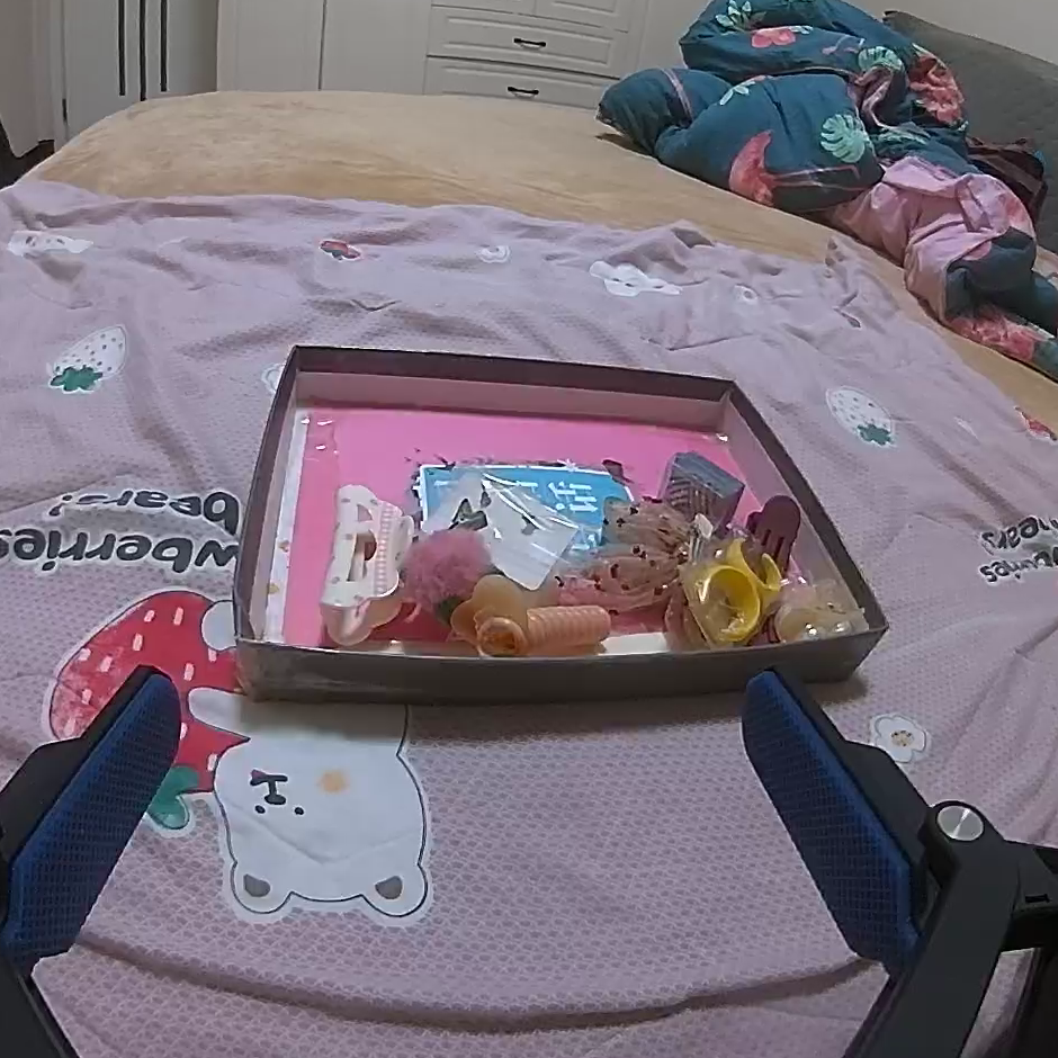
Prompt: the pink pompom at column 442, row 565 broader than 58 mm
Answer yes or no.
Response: No.

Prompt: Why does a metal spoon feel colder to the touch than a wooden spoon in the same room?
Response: Metal conducts heat away from the hand more quickly than wood does, although both spoons are at the same temperature.

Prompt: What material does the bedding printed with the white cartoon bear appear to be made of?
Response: It appears to be made of a soft, textured fabric.

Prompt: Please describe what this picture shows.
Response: The picture shows a shallow open box of assorted small accessories, including a claw clip and a pink pompom, resting on a pink patterned cover on a bed, with two blue-padded gripper fingers in the foreground and a bundled floral quilt behind.

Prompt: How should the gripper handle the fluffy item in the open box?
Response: It should close gently around the item and lift it slowly, so that the fluff is not crushed and neighbouring items are not dragged along.

